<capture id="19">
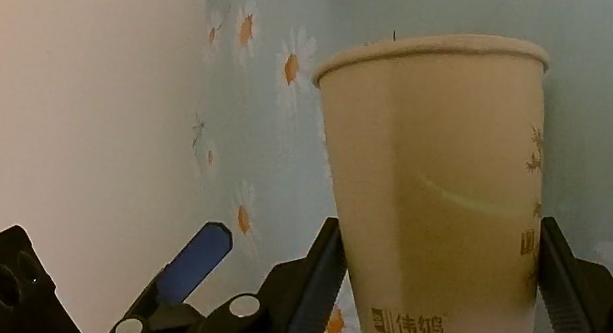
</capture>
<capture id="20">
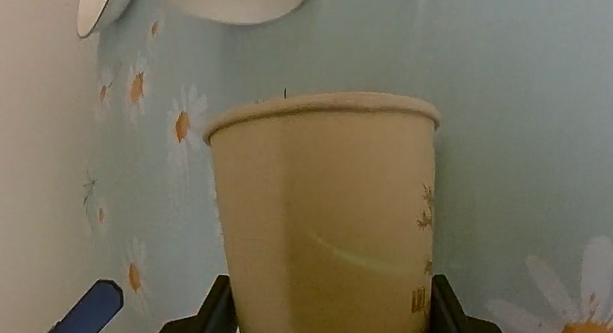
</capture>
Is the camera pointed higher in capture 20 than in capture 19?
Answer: yes
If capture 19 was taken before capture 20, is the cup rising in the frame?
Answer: no
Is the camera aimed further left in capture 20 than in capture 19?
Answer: no
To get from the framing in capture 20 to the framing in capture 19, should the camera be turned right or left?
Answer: left
